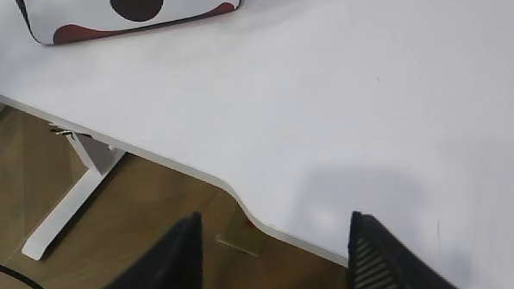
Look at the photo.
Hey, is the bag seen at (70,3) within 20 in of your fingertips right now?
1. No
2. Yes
2.
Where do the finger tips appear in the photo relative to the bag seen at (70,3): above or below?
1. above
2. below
2.
